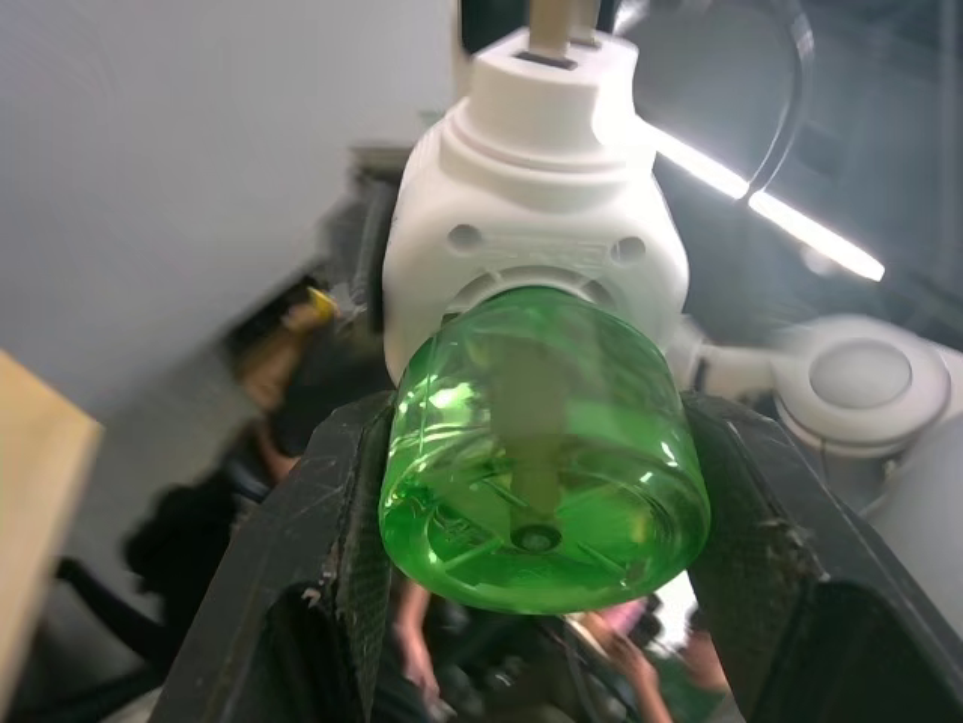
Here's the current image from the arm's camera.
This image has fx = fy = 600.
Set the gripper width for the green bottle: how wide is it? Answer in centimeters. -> 3.9
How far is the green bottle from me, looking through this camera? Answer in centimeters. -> 7.3
